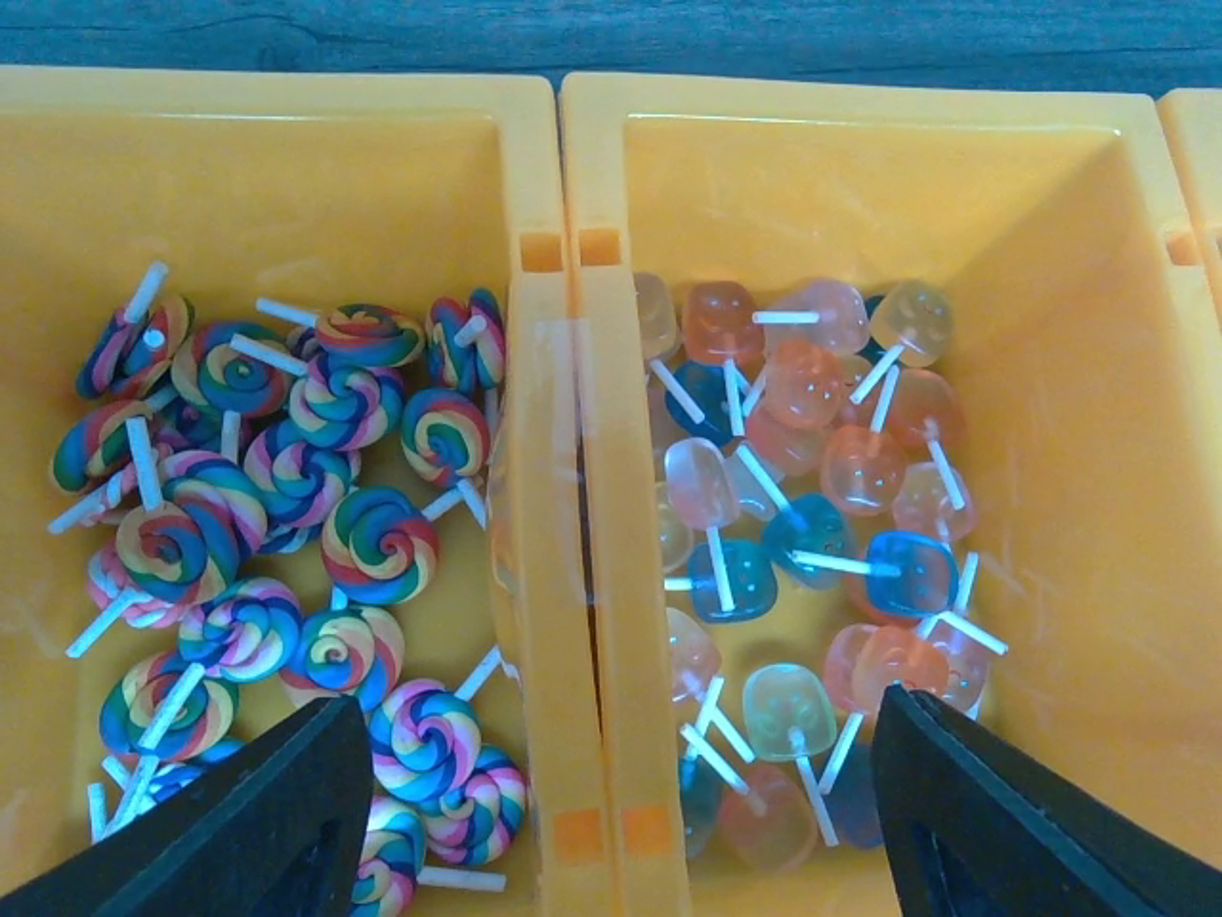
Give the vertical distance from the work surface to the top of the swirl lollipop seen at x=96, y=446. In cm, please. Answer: Its top is 2.4 cm up.
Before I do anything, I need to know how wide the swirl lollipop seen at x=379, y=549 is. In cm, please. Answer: The swirl lollipop seen at x=379, y=549: about 2.8 cm.
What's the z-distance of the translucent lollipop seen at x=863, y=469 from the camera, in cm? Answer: 19.9 cm from the camera.
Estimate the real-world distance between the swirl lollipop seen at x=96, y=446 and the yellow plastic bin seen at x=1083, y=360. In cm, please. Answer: Somewhere around 21.9 cm.
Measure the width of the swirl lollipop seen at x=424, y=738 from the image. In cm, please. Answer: Just about 2.5 cm.
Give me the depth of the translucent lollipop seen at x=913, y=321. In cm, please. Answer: Roughly 20.7 cm from the viewpoint.
